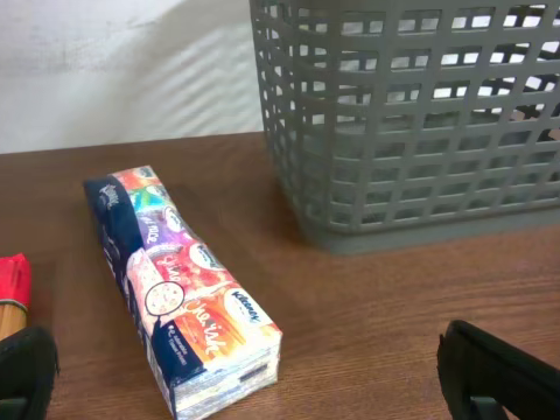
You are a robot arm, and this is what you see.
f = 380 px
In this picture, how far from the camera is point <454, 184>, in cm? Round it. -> Approximately 34 centimetres.
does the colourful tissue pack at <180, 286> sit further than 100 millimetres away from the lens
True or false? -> True.
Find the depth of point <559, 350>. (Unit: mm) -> Approximately 295 millimetres.
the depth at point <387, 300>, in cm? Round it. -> Approximately 33 centimetres.
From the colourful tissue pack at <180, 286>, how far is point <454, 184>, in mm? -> Approximately 247 millimetres.
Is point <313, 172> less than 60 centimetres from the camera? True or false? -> True.
